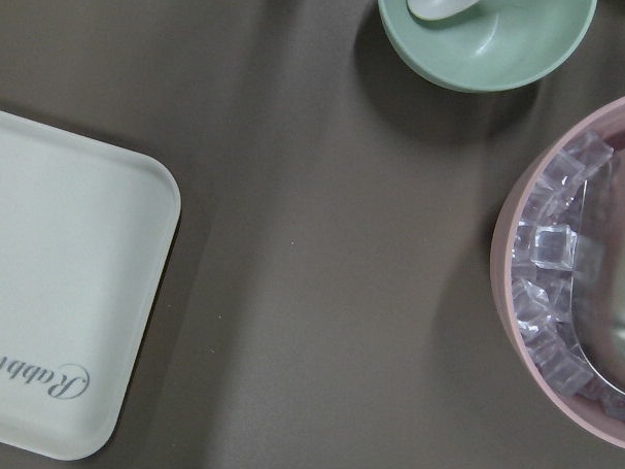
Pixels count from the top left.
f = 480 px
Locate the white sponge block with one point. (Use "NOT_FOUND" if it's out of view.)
NOT_FOUND

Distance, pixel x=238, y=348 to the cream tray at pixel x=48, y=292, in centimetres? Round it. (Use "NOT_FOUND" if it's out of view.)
Approx. 14 cm.

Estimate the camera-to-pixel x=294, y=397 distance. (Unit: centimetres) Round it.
Approx. 35 cm.

